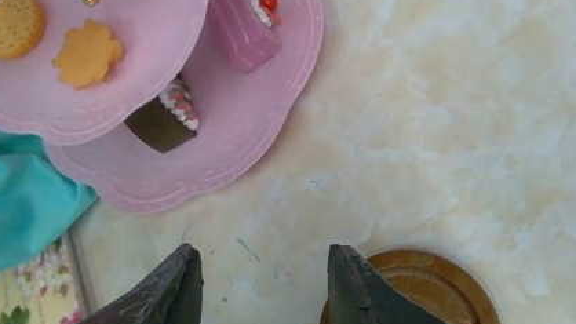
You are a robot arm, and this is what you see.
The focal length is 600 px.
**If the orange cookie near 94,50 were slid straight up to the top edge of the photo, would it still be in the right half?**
no

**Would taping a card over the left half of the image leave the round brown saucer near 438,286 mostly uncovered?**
yes

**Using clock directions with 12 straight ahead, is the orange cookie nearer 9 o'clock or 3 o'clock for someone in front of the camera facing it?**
3 o'clock

